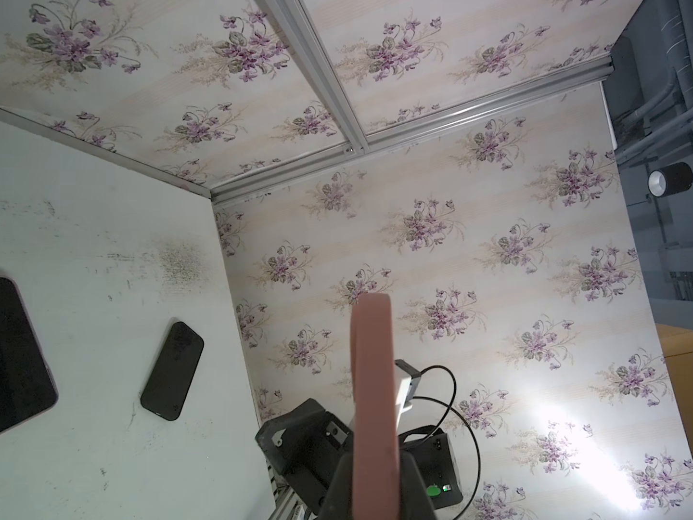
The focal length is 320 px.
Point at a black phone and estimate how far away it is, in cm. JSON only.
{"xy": [163, 396], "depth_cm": 52.8}
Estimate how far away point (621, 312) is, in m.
0.745
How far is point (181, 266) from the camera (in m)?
0.642
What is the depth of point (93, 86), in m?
0.451
